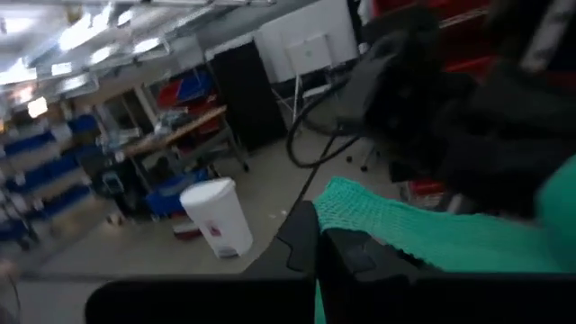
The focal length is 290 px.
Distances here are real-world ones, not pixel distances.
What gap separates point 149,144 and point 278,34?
2.848 metres

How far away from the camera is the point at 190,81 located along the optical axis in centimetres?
494.4

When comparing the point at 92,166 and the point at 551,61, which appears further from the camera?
the point at 92,166

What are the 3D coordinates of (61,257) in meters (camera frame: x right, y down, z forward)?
(-2.940, 1.203, 3.712)

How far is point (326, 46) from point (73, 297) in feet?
14.986

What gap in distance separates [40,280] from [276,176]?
2.995 metres

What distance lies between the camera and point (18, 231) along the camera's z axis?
386.7 cm

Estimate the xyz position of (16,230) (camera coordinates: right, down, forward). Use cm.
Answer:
(-365.4, 88.8, 386.0)

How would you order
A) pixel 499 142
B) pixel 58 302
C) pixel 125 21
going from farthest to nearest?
pixel 125 21
pixel 58 302
pixel 499 142

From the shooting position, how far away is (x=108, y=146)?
353.6cm

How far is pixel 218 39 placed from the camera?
5506 mm

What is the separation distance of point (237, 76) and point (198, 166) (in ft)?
5.644

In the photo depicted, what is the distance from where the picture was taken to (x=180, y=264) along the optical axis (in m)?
2.669

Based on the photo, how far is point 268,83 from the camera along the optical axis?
4.884m

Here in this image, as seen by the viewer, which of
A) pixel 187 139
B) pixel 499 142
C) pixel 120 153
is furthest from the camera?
pixel 187 139

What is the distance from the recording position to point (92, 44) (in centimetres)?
473.2

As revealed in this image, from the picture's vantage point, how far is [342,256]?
0.069 meters

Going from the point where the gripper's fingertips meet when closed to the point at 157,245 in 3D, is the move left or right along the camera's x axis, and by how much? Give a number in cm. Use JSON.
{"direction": "left", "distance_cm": 144.4}

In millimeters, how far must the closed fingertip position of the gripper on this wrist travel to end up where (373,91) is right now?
90

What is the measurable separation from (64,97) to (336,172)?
181.61 inches

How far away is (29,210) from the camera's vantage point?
3.958m

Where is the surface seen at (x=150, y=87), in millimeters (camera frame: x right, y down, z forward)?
(-2459, -1359, 5124)

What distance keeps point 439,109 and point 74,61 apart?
615.0cm

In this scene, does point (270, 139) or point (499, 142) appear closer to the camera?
point (499, 142)

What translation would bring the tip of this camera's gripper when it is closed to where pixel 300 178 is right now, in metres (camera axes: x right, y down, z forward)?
(0.114, 0.149, 3.372)

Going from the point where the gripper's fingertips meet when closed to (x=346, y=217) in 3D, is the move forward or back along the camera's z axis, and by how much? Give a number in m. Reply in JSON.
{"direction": "back", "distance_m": 0.018}

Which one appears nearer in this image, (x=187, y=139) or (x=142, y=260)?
(x=142, y=260)
